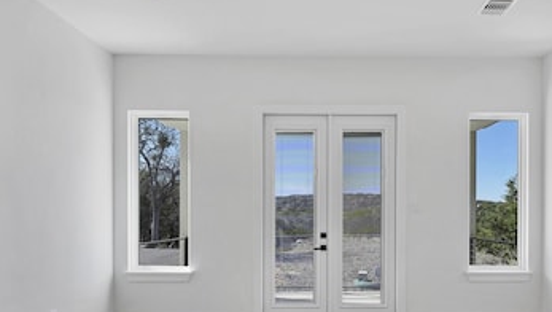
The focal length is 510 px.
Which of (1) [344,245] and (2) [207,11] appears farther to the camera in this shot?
(1) [344,245]

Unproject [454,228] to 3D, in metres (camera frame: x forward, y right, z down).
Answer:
(4.82, 1.77, 0.72)

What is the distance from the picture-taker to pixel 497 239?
4.90m

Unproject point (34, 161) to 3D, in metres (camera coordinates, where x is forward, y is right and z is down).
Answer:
(3.83, -1.71, 0.05)

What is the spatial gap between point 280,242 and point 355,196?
88 centimetres

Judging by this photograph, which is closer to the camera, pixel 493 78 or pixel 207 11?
pixel 207 11

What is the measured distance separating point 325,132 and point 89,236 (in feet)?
7.80

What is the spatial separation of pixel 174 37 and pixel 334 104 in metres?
1.61

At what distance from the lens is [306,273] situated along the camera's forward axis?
503 centimetres

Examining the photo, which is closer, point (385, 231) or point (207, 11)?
point (207, 11)

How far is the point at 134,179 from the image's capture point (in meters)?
5.26

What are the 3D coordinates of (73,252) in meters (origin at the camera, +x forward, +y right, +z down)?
(4.35, -1.65, 0.81)

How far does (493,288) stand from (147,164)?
12.1 ft

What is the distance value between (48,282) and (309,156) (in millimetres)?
2533

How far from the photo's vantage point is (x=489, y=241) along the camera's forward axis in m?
4.92

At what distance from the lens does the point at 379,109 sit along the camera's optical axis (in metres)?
4.97

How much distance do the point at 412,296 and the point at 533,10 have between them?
9.15 ft

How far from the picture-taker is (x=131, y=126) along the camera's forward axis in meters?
5.25

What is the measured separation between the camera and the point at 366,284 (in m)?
4.95

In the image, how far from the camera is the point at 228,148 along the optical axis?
5.08m

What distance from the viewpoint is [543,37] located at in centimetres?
425
